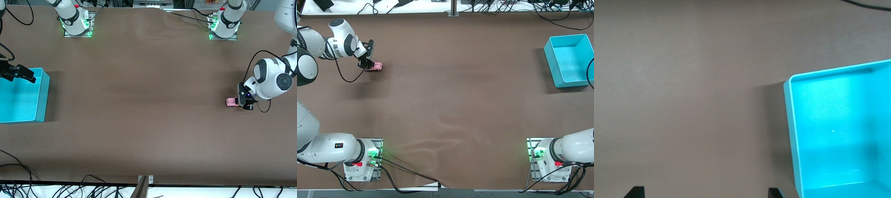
The lateral move that lines the hand up with the bin at column 792, row 142 is 18.7 centimeters to the right.
From the viewpoint of this photo, the bin at column 792, row 142 is 51.3 centimeters away.
